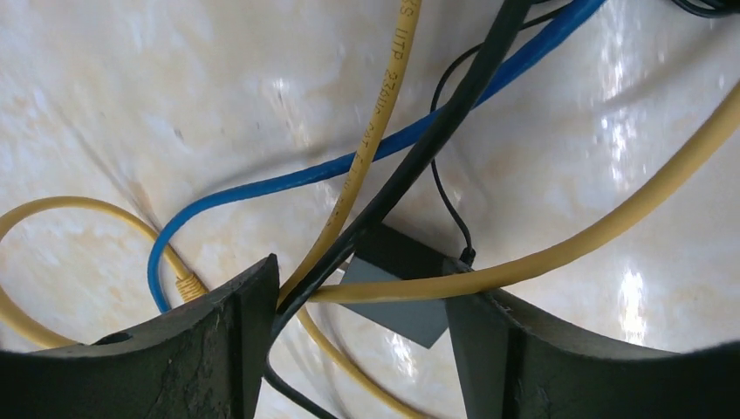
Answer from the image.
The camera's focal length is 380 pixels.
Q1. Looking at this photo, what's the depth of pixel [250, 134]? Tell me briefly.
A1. In camera coordinates, pixel [250, 134] has a depth of 6in.

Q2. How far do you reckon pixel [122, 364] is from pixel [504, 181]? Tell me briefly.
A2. Pixel [504, 181] lies at a distance from pixel [122, 364] of about 5in.

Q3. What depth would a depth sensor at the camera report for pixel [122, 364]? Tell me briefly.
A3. From the lens, pixel [122, 364] is about 2in away.

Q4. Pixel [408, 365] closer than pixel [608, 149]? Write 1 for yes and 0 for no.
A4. 0

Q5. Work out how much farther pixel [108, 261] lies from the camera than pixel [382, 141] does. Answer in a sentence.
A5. The depth of pixel [108, 261] minus the depth of pixel [382, 141] comes out to 4in.

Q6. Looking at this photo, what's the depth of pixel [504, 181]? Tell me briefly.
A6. The camera sees pixel [504, 181] at a depth of 6in.

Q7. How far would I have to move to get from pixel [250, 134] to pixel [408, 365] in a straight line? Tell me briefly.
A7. Measured point to point, pixel [250, 134] and pixel [408, 365] are 6in apart.

